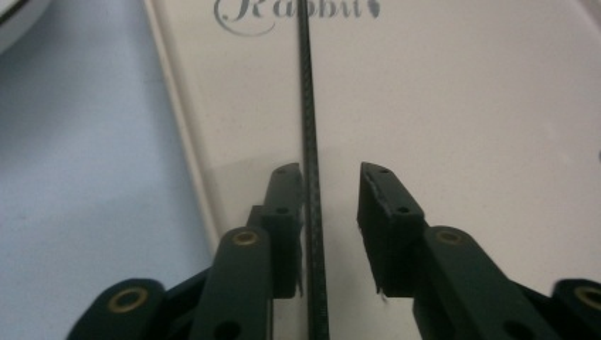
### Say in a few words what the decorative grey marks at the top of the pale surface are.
Fancy printed lettering

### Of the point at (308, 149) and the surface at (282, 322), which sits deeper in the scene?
point at (308, 149)

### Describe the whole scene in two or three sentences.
Two dark gripper fingers reach in from the bottom of the view over a pale, cream-coloured surface with fancy grey lettering near the top. A long, thin, dark strip runs from the top to the bottom of the view, by the left finger. A light blue surface lies to the left, with part of a white, dark-rimmed object in the top left corner.

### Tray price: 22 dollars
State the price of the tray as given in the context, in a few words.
22 dollars

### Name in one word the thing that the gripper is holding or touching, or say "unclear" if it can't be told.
Unclear

